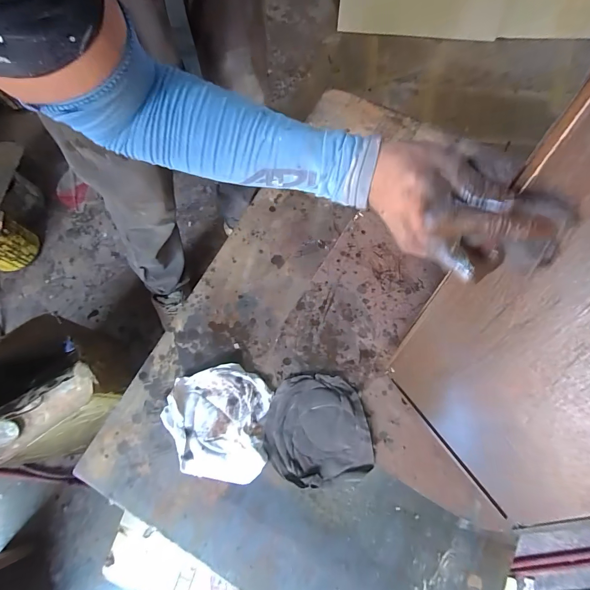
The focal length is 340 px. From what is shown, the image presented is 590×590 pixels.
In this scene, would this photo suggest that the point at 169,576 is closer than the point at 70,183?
Yes

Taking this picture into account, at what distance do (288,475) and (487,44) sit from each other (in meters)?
1.709

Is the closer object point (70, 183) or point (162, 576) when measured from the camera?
point (162, 576)

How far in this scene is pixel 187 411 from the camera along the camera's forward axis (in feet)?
1.799

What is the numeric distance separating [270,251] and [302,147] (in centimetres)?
35.2

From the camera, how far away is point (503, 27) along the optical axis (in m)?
1.351

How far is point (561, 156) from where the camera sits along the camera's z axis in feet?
0.798

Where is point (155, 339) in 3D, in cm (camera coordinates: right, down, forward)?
(-44.4, 14.2, 107.5)

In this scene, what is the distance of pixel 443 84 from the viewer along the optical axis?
129.0 centimetres

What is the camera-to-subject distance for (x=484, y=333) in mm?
356

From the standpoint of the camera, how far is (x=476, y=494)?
1.696ft

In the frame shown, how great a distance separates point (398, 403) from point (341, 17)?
4.938ft

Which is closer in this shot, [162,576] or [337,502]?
[337,502]

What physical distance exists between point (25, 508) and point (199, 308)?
845 mm

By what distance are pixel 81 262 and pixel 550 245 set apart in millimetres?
1240

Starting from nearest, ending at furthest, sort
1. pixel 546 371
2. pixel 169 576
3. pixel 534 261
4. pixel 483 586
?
pixel 534 261, pixel 546 371, pixel 483 586, pixel 169 576

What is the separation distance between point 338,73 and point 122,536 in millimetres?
1684

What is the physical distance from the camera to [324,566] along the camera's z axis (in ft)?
1.605

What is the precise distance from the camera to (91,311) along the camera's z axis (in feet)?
3.461

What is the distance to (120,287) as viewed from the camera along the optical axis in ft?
3.567

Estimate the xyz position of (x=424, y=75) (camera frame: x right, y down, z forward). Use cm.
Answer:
(50.2, -85.5, 131.1)

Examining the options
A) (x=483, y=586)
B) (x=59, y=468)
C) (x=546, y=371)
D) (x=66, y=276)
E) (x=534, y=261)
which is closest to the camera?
(x=534, y=261)

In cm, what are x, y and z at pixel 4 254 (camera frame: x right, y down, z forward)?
(-85.9, -11.9, 99.8)
